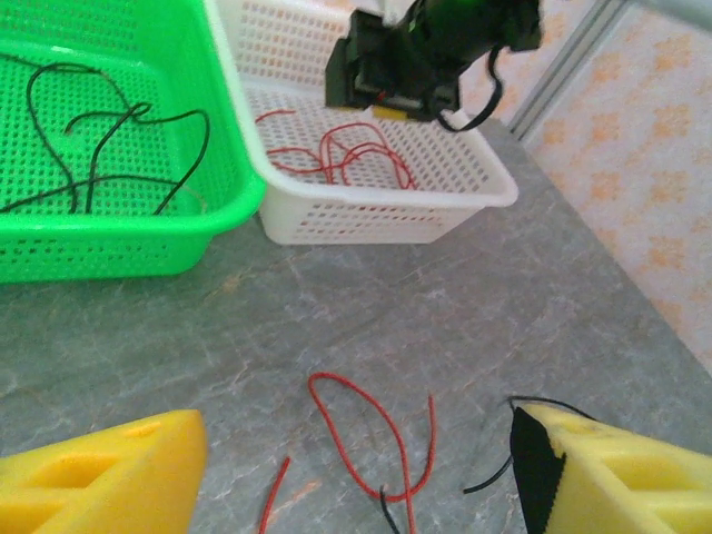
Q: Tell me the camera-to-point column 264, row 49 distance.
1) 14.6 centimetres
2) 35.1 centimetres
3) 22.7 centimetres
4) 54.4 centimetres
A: 4)
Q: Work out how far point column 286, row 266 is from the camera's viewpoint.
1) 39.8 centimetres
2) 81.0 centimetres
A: 1)
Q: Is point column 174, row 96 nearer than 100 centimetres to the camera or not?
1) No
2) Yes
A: 2)
